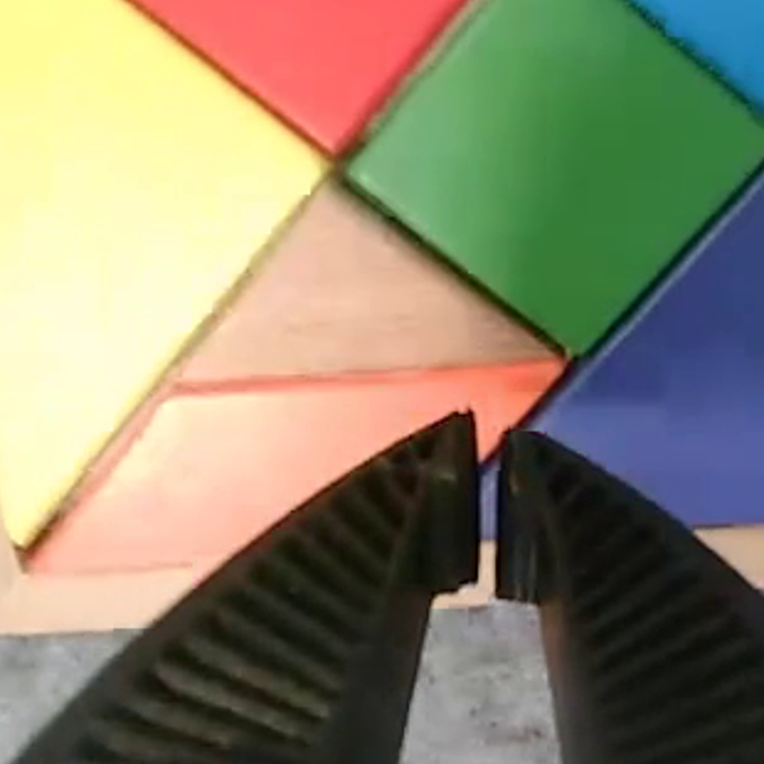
Prompt: How far does the camera sit from the green square?
a: 8.6 cm
b: 22.2 cm
c: 35.6 cm
d: 13.8 cm
Response: d

Prompt: Would the green square make it through a 9 cm-wide passage?
a: Yes
b: No
Response: a

Prompt: What distance separates the tan triangle at <346, 296> from the green square at <560, 149>?
a: 3.4 cm
b: 6.3 cm
c: 1.9 cm
Response: a

